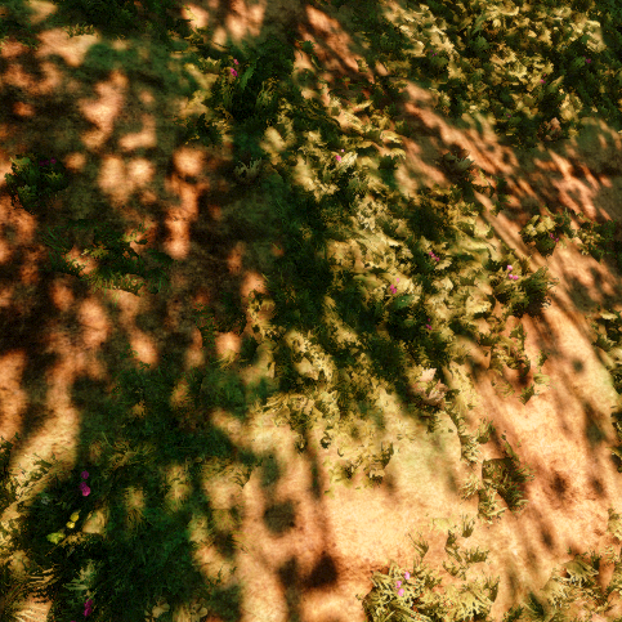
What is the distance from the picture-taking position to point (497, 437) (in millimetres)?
4214

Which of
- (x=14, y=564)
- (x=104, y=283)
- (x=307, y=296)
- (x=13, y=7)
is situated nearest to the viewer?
(x=14, y=564)

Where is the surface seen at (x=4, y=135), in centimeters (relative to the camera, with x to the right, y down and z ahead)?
(-295, -170, 403)

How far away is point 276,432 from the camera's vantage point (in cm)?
368

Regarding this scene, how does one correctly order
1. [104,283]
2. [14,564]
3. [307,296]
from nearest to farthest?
[14,564], [104,283], [307,296]

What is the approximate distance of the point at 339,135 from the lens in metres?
5.28

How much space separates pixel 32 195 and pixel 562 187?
6894 millimetres

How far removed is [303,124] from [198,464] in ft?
13.3

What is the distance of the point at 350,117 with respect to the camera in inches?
215

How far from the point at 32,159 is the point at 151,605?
394cm

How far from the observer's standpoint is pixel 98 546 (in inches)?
121

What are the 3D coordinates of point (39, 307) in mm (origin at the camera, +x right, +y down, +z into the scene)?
(-2288, -38, 3554)

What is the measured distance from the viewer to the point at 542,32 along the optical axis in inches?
280

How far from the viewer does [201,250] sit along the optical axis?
4.13 m

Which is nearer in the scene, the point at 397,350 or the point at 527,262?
the point at 397,350

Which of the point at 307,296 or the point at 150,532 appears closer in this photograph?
the point at 150,532

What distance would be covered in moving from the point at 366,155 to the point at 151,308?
3.31 meters

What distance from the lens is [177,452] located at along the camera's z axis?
11.2 feet

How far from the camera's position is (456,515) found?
381 centimetres

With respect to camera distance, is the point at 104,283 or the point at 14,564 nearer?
the point at 14,564

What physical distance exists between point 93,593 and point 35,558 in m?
0.53

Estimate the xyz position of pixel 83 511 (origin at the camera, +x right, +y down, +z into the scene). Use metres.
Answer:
(-1.67, 1.47, 3.12)

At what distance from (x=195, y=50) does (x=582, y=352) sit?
605 centimetres
